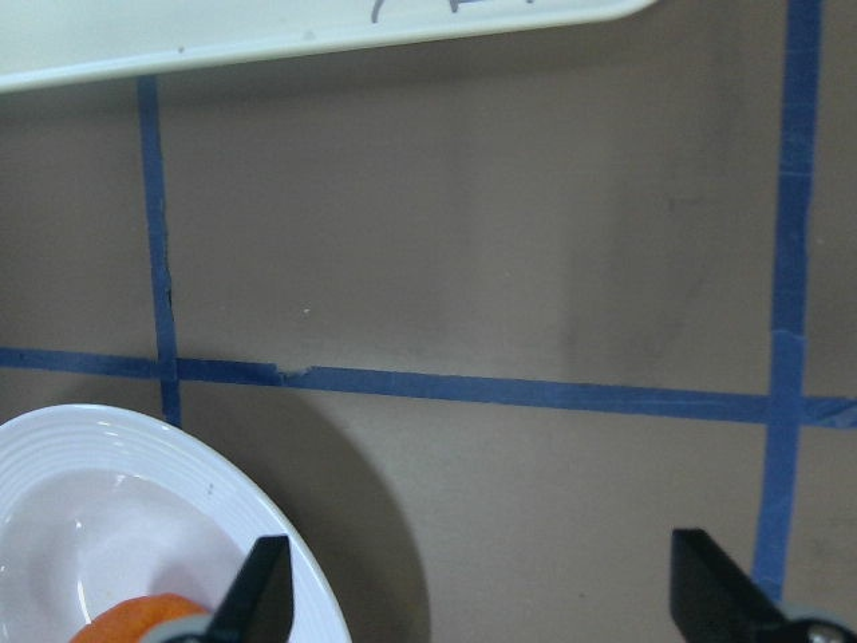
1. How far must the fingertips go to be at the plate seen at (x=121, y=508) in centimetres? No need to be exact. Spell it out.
twenty centimetres
